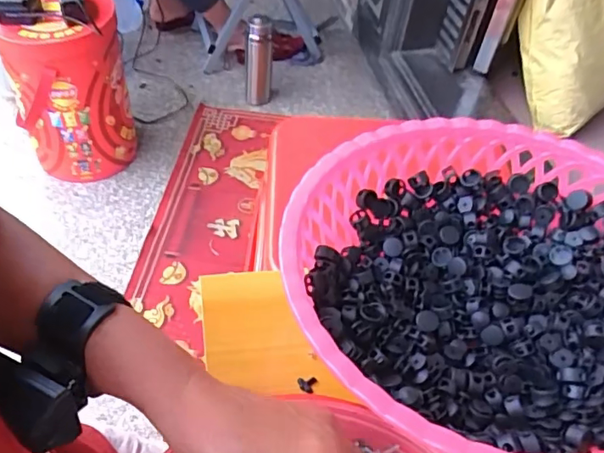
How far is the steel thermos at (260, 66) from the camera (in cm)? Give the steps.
Edge pixels: (260, 15), (257, 106)
Physical span parallel to the image plane ≈ 24.7 cm
Span in the image = sqrt((260 - 257)^2 + (106 - 15)^2) = 91 px
Focal length ≈ 540 px
Depth = focal length * physical span / span in the image = 540 * 24.7 / 91 = 146.6 cm
